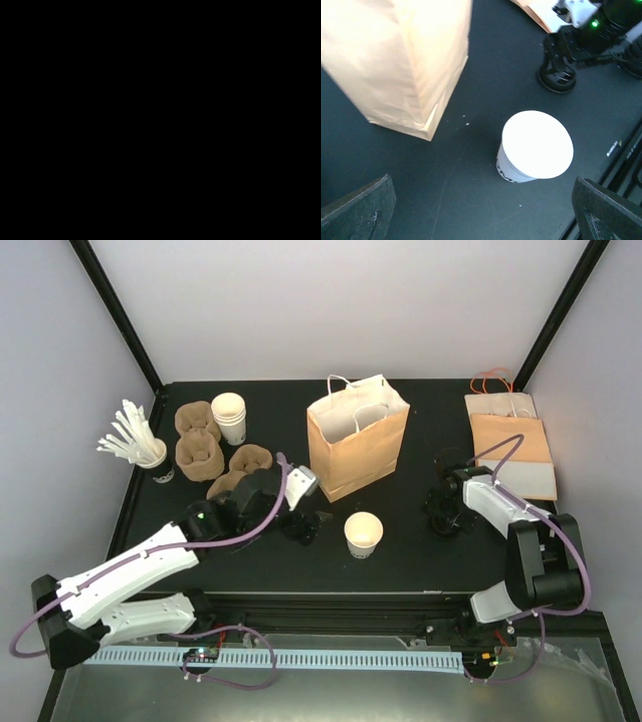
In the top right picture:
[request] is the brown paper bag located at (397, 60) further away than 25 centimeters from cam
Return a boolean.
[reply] False
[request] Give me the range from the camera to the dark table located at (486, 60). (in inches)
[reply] Around 17.0 inches
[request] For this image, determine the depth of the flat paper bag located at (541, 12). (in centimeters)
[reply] Around 51.1 centimeters
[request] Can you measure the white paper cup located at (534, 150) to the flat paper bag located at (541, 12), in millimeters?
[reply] Around 437 millimeters
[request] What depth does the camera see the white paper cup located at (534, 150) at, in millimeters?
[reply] Around 232 millimeters
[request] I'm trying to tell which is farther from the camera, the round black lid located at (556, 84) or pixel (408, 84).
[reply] The round black lid located at (556, 84)
